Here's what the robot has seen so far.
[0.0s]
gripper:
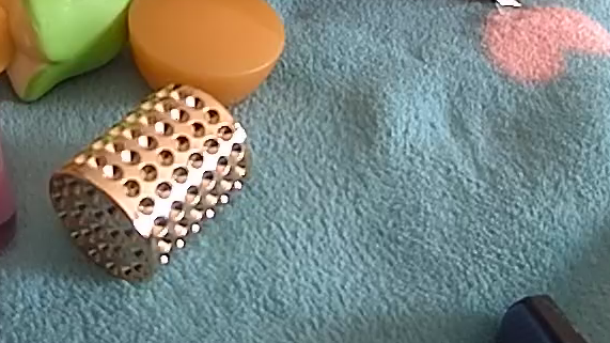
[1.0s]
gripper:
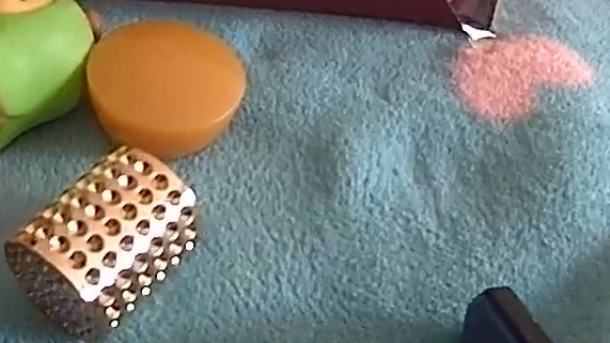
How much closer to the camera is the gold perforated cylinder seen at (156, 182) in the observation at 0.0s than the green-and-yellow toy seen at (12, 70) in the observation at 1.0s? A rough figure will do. 0.03 m
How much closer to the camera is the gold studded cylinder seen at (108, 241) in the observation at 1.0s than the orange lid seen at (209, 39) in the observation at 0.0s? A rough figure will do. 0.04 m
